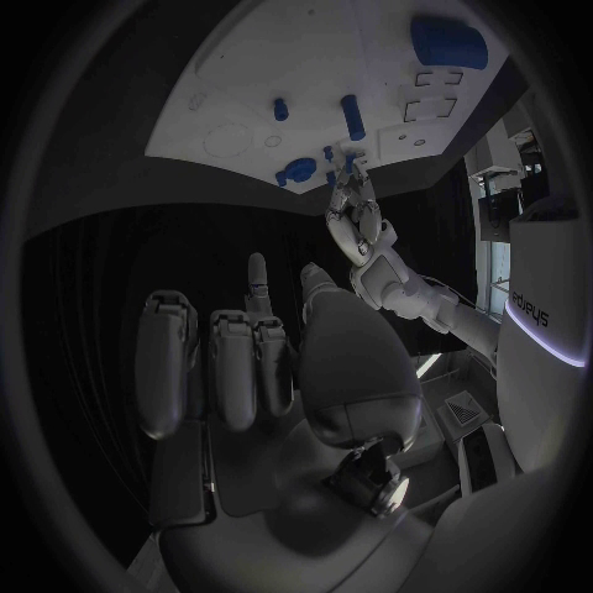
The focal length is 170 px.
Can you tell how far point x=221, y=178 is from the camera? 25.3 centimeters
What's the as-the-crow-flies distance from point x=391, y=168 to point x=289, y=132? 31.9 centimeters
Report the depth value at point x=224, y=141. 16.2 centimeters
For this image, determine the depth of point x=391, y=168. 34.1 centimeters
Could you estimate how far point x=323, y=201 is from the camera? 58.9 centimeters
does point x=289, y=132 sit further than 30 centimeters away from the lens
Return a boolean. False
